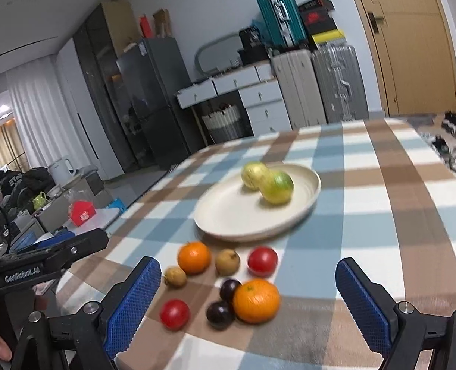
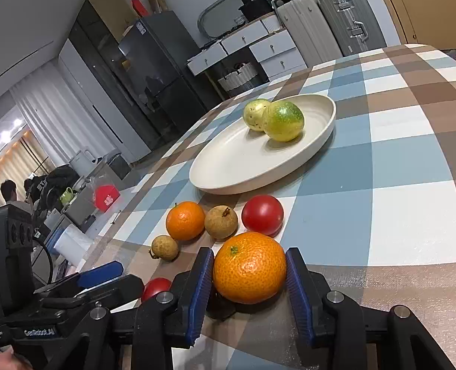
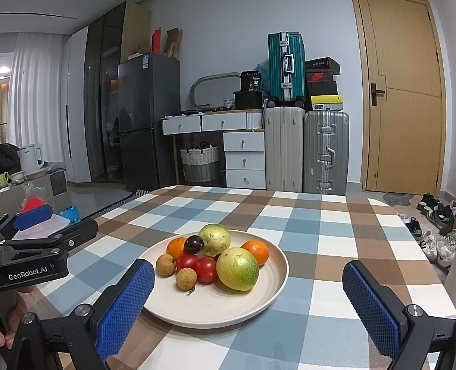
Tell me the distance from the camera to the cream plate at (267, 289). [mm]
249mm
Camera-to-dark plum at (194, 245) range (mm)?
292mm
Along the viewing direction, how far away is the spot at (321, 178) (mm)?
1663mm
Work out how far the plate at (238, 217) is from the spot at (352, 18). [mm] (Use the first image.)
2281mm
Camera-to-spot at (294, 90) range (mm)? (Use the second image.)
439mm
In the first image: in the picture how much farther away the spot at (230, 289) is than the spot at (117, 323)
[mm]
133mm
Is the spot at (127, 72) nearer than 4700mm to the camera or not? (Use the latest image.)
yes
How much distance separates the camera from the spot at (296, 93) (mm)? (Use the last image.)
1652mm
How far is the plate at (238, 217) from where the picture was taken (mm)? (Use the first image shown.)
347mm
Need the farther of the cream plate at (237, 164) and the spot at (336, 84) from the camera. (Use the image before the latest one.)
the spot at (336, 84)
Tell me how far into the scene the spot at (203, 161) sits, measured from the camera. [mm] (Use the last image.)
2022mm
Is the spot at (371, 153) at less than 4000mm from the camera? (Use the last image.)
yes
